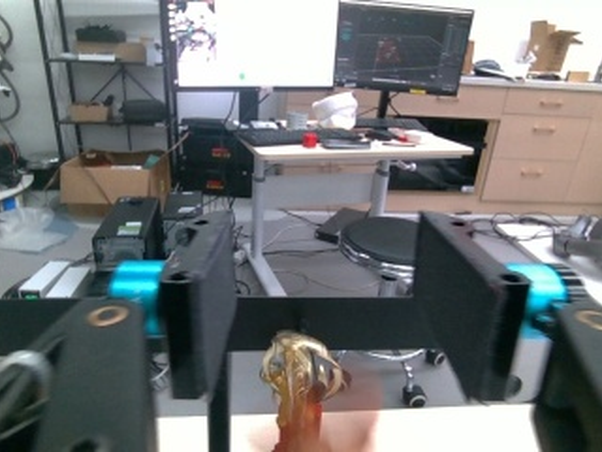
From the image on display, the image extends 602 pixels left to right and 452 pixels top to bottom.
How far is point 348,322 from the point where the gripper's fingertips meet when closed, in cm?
6.3

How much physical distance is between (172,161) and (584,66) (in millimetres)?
2902

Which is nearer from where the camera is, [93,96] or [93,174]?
[93,174]

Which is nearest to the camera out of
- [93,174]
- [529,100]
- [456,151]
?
[456,151]

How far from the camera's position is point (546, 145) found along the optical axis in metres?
2.559

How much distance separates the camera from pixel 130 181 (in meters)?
2.151

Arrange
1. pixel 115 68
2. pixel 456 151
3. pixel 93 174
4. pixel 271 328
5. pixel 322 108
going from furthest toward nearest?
pixel 115 68
pixel 93 174
pixel 322 108
pixel 456 151
pixel 271 328

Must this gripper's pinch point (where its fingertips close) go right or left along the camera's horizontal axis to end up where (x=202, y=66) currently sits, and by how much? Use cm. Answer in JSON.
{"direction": "left", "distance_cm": 34.6}

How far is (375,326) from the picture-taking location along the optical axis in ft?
0.552

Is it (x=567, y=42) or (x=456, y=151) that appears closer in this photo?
(x=456, y=151)

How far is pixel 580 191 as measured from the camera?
270.4 cm

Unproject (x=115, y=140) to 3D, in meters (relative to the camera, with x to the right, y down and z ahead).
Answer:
(-1.310, -0.605, 2.830)

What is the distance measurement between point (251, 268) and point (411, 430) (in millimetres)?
1474

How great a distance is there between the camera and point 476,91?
2393 mm

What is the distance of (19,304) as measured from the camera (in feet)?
0.492

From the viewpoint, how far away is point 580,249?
1.971 metres

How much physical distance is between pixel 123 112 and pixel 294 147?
173.0 centimetres

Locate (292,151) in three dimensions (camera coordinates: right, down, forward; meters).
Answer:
(-0.027, -0.229, 1.262)

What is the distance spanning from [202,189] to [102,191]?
2.189 feet

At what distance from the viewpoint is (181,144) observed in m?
2.535

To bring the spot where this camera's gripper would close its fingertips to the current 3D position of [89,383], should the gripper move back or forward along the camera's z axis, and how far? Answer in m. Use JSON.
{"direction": "back", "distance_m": 0.060}

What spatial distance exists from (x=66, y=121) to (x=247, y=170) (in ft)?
3.802

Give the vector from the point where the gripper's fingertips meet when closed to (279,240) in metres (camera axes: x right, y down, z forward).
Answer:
(-0.122, 0.067, 2.053)

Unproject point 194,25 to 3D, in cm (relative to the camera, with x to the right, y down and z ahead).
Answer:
(-35.3, -66.4, 133.5)

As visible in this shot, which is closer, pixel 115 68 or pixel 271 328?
pixel 271 328

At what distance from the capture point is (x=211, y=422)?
0.640 feet

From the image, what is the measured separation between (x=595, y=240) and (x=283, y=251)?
145.2cm
